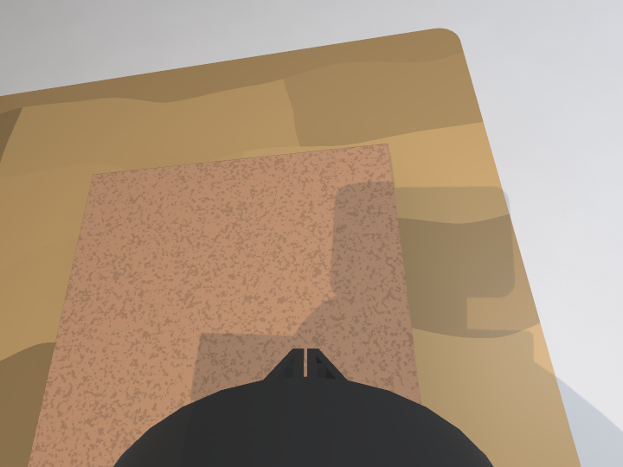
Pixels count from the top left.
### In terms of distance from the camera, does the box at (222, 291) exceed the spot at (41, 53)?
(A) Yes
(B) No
B

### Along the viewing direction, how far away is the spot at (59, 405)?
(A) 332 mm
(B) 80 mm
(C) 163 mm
C

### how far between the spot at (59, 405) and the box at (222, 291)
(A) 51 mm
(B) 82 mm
B

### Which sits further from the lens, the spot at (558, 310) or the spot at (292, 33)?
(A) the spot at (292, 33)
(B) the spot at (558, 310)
A

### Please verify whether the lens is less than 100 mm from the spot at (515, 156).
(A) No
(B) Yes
A

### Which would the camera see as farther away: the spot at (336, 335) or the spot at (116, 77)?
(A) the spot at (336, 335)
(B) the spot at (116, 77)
B

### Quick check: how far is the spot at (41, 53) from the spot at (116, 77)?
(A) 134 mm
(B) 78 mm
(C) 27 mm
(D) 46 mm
B

